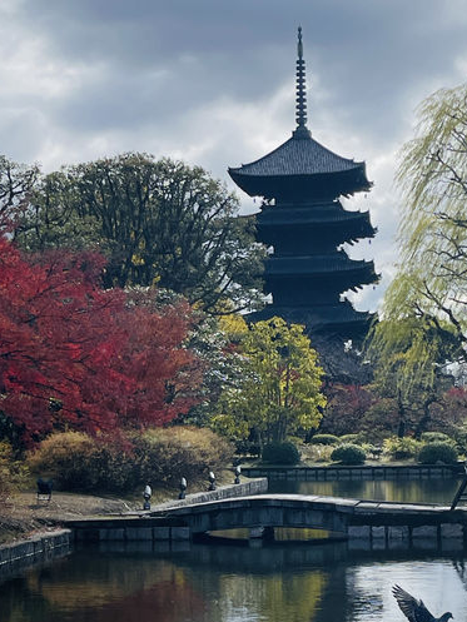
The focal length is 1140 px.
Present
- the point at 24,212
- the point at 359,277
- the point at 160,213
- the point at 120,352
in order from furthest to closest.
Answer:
the point at 359,277
the point at 160,213
the point at 24,212
the point at 120,352

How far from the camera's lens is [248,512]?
2689 cm

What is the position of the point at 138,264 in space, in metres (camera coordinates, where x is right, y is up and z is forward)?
(-4.07, 1.97, 49.03)

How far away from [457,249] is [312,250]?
44.3 metres

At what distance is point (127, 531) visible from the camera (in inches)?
1000

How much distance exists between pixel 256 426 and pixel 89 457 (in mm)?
21445

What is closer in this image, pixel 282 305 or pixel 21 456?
pixel 21 456

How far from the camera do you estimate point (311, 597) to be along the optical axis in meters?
18.1

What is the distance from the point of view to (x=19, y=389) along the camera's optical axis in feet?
80.8

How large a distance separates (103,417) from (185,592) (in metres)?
7.93

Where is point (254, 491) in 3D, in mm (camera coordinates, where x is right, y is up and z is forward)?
(713, -6059, 38009)

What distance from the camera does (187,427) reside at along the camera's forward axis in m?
37.6

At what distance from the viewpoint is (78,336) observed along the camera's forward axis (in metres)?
24.6

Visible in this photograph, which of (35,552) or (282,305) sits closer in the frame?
(35,552)

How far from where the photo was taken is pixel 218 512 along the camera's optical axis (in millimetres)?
26821

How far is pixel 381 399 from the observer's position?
57.0 metres

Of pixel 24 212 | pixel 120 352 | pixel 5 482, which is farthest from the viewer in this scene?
pixel 24 212

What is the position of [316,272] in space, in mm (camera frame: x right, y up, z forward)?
(4838, 2267, 66611)

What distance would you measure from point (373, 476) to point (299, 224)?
2528cm

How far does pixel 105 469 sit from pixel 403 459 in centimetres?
2371

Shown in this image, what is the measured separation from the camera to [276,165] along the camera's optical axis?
69.9m

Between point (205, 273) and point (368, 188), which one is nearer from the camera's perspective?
point (205, 273)

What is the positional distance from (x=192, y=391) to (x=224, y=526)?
1318cm
